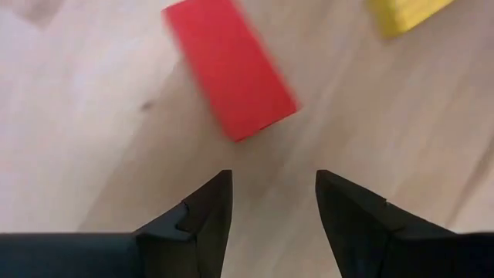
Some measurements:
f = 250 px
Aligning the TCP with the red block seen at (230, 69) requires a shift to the left.
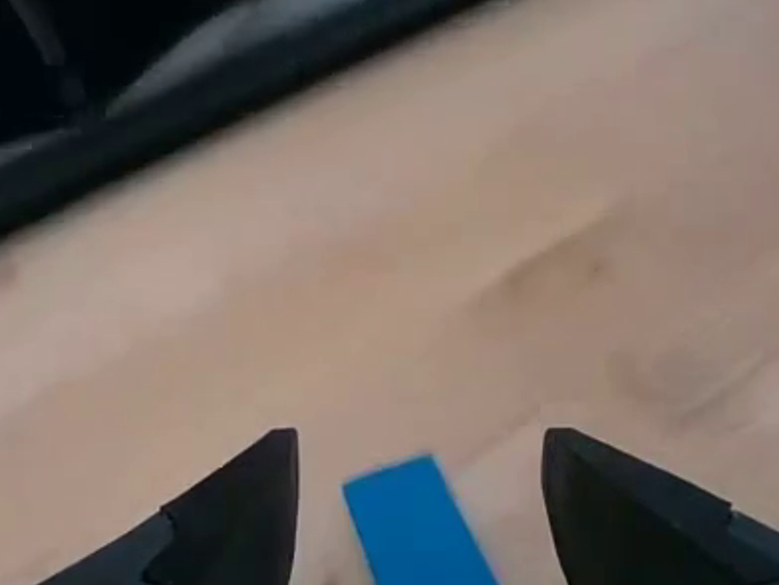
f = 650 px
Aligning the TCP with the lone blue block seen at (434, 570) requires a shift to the right.
